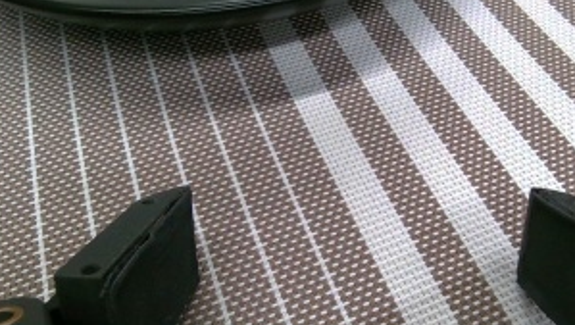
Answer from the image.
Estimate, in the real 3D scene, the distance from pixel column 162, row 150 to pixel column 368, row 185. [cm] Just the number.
5.9
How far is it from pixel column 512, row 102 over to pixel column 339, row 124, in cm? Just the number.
5.4
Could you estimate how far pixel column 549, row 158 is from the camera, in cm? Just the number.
11.2
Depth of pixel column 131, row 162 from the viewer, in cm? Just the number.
12.1
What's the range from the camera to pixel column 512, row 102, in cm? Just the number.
12.4
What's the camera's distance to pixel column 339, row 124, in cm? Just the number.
12.4
